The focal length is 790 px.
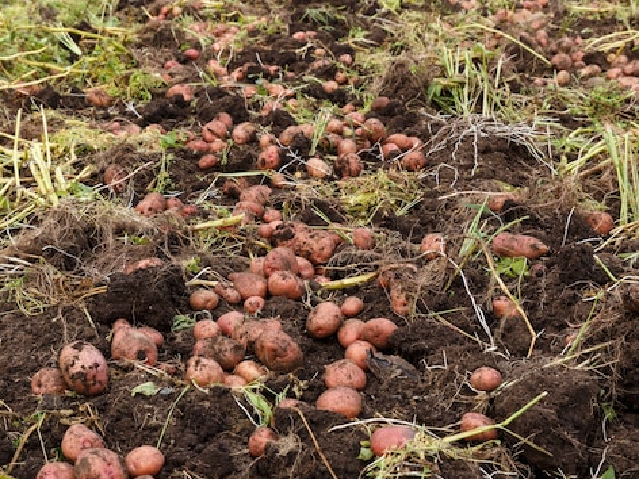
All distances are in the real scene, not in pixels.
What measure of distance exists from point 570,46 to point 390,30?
1056 millimetres

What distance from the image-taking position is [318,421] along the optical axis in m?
2.10

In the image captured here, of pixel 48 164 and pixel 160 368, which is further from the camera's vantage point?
pixel 48 164

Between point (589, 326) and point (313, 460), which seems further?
point (589, 326)

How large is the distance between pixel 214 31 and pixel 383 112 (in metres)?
1.48

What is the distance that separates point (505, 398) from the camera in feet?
7.04

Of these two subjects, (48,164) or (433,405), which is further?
(48,164)

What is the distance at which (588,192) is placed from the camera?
327 centimetres

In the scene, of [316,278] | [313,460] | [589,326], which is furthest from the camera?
[316,278]

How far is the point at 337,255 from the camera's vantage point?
2.84m

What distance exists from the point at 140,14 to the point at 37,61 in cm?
100

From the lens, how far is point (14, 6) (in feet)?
17.3

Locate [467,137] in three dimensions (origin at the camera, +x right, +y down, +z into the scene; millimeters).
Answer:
(667, -460, 3559)

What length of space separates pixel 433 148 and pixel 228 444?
186 centimetres

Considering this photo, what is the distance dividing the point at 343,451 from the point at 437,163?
1737mm

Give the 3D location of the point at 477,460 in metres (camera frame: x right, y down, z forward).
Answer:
(0.39, 0.55, 1.97)

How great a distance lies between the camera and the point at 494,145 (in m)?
3.53

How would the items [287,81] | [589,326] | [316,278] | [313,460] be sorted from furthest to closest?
[287,81] → [316,278] → [589,326] → [313,460]

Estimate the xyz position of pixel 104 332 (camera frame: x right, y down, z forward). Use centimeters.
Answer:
(-68, 29, 246)

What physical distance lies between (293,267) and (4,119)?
1.91 metres

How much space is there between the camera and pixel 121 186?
3243mm

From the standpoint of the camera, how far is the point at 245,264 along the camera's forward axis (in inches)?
112

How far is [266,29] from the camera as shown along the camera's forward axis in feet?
15.8
